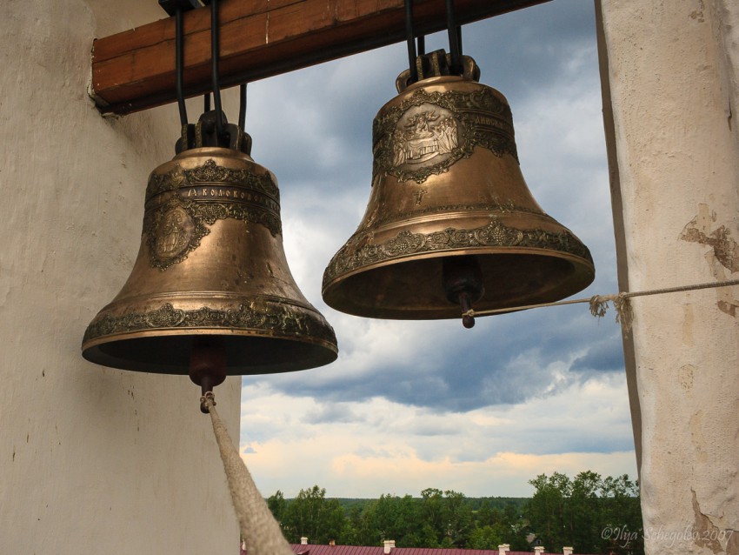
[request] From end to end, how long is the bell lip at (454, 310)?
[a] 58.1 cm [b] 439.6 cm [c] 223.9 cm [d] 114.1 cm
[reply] [a]
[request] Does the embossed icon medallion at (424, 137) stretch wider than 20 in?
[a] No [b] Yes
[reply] [a]
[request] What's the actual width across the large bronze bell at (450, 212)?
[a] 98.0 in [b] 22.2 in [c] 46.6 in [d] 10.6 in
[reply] [b]
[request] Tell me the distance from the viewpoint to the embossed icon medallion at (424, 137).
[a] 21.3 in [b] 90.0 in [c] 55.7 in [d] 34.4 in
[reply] [b]
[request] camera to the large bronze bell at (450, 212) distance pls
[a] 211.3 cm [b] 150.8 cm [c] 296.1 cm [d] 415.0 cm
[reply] [a]
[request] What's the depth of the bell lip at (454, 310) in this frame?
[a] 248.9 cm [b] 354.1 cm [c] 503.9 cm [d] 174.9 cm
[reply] [a]
